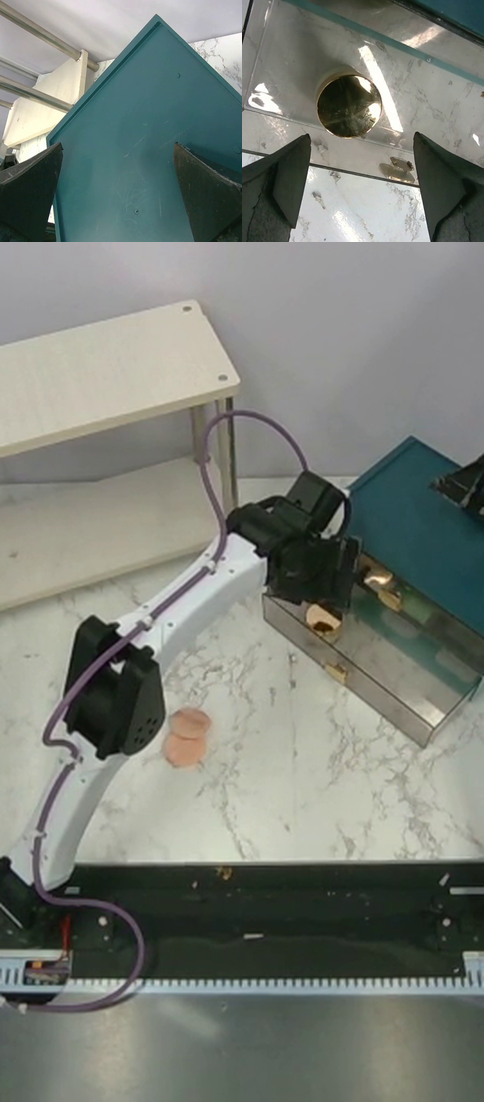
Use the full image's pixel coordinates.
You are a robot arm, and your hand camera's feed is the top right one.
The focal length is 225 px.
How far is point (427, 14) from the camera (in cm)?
7.0
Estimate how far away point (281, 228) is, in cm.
9.5
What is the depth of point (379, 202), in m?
0.292
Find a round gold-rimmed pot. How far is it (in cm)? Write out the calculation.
Position in the image: (348, 106)
Opposite edges: (325, 127), (371, 81)
Size in pixels = √((371 - 325)² + (127 - 81)²) = 65 px
Physical size ≈ 5.4 cm
Distance = focal length × physical size / size in pixels = 225 × 5.4 / 65 = 18.7 cm
